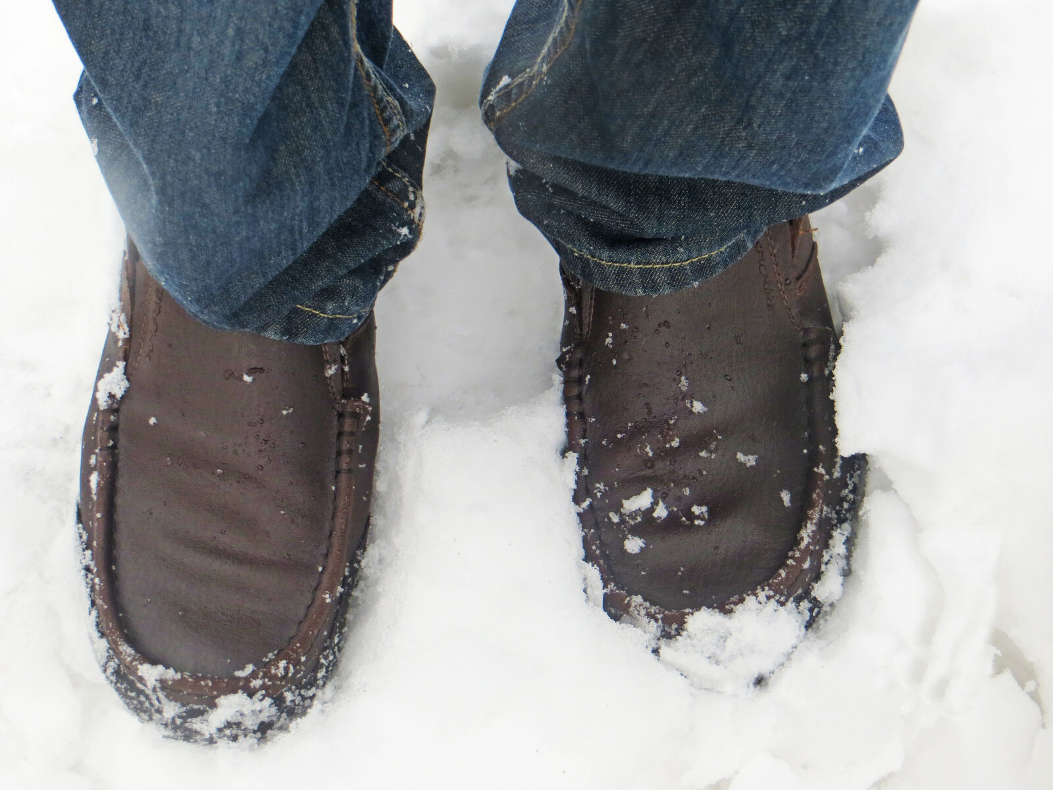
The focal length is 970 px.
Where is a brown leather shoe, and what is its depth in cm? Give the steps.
Pixel: (222, 514)
Edges: (222, 333), (222, 737)
Size in pixels = 737 - 333 = 404 px
True size ≈ 15.0 cm
Distance from the camera = focal length * true size / size in pixels = 970 * 15.0 / 404 = 36.0 cm
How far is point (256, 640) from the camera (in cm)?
36.1
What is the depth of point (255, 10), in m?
0.247
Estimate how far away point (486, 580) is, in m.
0.405
